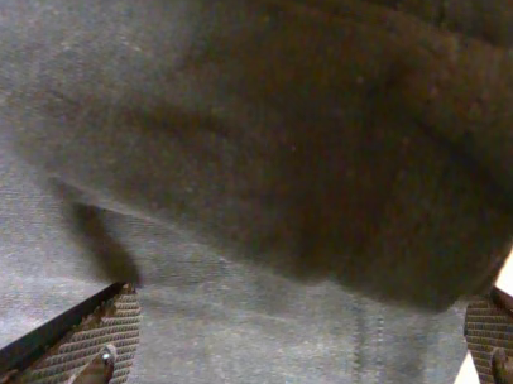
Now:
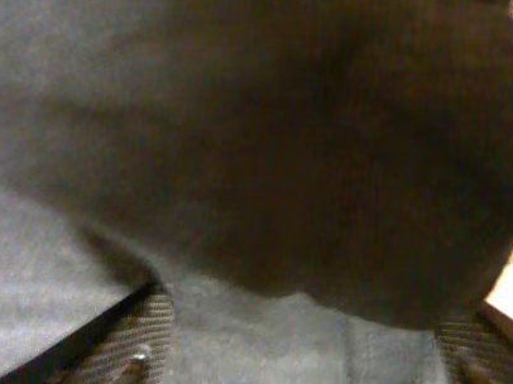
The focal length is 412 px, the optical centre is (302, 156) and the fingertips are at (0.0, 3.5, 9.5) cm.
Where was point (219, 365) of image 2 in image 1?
[236, 356]
